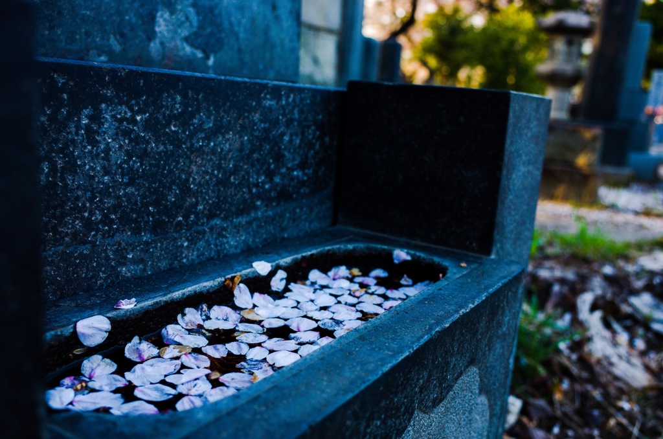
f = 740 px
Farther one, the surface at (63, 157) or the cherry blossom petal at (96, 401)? It would be the surface at (63, 157).
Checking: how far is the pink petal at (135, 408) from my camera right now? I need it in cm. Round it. I'd say 22 centimetres.
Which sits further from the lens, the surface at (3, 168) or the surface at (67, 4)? the surface at (67, 4)
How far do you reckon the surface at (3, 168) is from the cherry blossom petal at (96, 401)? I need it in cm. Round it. ~9 centimetres
